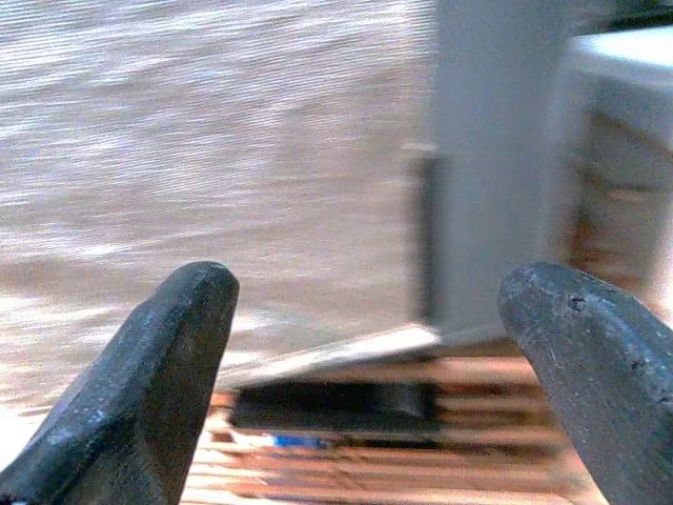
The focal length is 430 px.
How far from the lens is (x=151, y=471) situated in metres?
0.063

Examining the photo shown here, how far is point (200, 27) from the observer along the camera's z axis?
171mm

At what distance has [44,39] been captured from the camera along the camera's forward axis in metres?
0.162

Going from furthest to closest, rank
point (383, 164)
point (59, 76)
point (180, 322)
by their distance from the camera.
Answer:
point (383, 164) → point (59, 76) → point (180, 322)

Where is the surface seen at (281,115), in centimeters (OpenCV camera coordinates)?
(-2.6, -6.1, 19.7)

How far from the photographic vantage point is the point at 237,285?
0.350ft

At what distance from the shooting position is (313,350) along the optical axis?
27.4 cm

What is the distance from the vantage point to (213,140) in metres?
0.194

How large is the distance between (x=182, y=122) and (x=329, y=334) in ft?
0.499

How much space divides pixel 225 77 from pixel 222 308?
0.125 meters

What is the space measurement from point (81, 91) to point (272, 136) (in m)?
0.080

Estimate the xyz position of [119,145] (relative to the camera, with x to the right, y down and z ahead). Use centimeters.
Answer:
(-9.5, -4.5, 18.6)

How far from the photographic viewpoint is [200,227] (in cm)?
21.1

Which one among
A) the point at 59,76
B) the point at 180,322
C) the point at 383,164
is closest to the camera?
the point at 180,322

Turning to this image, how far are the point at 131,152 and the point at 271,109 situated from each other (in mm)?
65

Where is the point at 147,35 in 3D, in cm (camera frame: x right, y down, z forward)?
(-7.4, -8.3, 16.7)

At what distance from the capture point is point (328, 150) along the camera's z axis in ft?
0.698

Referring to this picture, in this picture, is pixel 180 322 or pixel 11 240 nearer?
pixel 180 322

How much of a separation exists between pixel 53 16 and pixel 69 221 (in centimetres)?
8.5

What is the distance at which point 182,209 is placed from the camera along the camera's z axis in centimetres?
20.5

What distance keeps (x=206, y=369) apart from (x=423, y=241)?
188 millimetres

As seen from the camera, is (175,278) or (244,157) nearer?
(175,278)

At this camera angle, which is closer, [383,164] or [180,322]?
[180,322]
